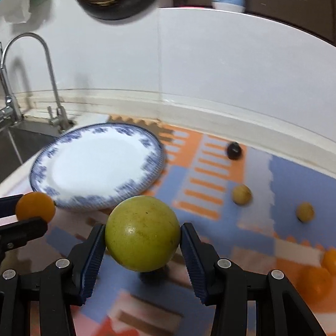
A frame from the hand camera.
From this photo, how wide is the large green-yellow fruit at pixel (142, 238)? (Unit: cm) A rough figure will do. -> 5cm, roughly.
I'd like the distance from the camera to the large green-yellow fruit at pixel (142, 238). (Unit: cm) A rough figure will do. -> Approximately 10cm.
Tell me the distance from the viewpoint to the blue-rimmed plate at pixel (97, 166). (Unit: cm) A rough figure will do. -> The camera is 29cm from the blue-rimmed plate at pixel (97, 166).
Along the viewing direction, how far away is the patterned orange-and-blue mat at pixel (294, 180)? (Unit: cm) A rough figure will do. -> Looks like 24cm.
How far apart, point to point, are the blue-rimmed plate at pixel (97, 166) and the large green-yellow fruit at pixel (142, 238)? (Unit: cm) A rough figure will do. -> ~21cm
